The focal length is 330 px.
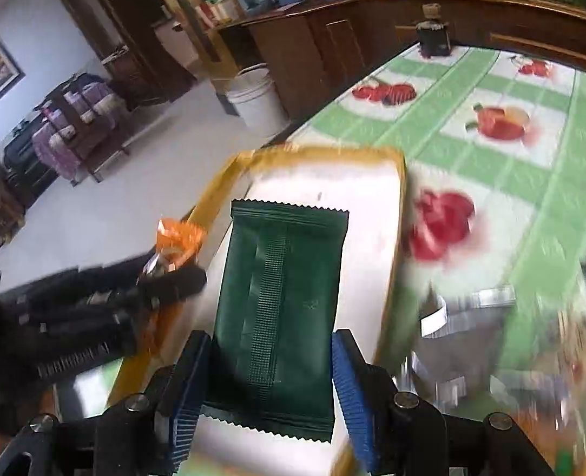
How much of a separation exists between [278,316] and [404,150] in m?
0.29

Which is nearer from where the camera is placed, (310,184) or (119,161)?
(310,184)

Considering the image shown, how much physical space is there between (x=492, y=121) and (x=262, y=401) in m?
0.39

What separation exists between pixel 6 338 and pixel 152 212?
198.1 centimetres

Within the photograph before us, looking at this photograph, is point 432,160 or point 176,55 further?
point 176,55

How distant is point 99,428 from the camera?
58mm

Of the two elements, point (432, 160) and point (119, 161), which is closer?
point (432, 160)

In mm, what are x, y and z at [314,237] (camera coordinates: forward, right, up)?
(123, 8, 0)

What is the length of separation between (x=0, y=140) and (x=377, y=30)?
4.56m

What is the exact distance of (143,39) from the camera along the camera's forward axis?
286.5cm

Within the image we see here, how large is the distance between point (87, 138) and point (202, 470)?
3134 mm

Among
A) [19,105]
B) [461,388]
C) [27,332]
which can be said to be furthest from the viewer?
[19,105]

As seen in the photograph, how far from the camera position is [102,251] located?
1875 millimetres

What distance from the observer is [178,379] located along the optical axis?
3.32 inches

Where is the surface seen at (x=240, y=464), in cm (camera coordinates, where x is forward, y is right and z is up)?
(19.1, -3.4, -15.7)

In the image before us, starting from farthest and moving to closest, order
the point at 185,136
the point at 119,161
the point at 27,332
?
1. the point at 119,161
2. the point at 185,136
3. the point at 27,332

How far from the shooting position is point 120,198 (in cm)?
222.8

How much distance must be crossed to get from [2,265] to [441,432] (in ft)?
13.37

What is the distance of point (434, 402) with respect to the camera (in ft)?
0.56

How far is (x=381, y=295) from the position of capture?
9.66 inches

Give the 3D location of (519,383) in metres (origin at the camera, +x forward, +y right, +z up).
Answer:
(0.162, 0.147, -0.090)

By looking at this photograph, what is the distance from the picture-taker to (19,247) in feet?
8.67

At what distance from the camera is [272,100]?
1.83 metres
